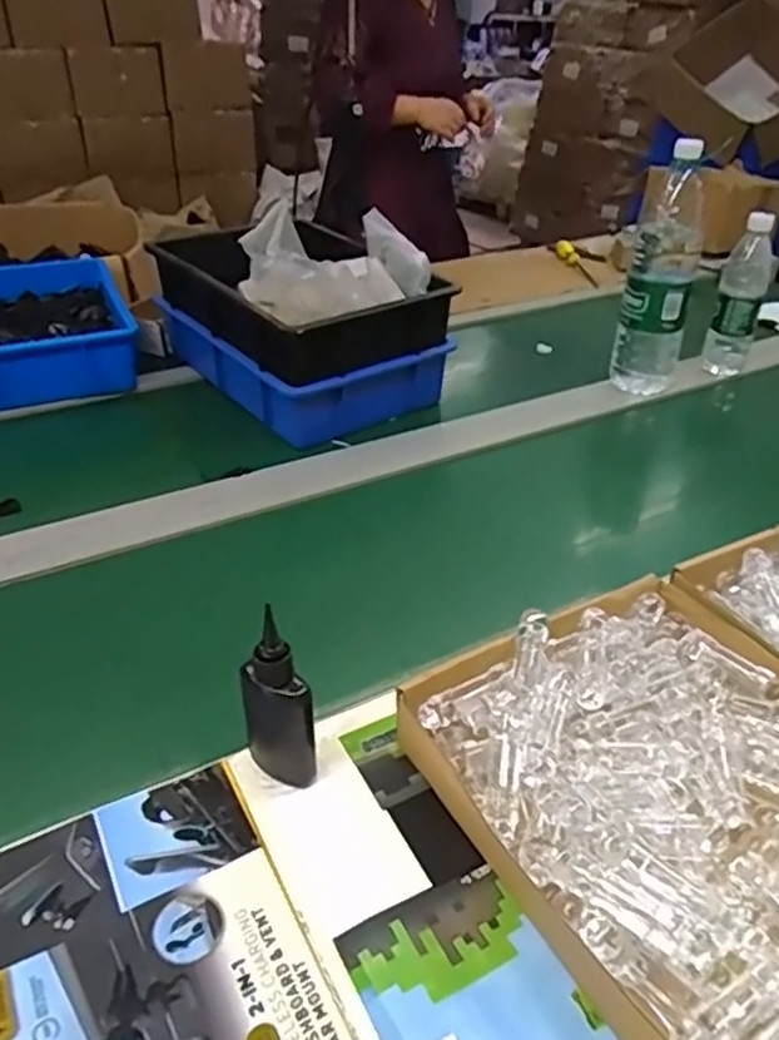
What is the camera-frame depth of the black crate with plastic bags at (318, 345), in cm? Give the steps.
Opposite edges: (156, 243), (417, 351)
Physical size across the view ~ 38.8 cm
Size in the image = sqrt((417 - 156)**2 + (351 - 243)**2) = 282 px
Focal length ~ 760 px
Depth = focal length * physical size / size in the image = 760 * 38.8 / 282 = 104.6 cm
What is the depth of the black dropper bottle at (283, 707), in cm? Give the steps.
Opposite edges: (267, 604), (291, 787)
Physical size across the view ~ 12.5 cm
Size in the image = sqrt((291 - 267)**2 + (787 - 604)**2) = 185 px
Depth = focal length * physical size / size in the image = 760 * 12.5 / 185 = 51.4 cm
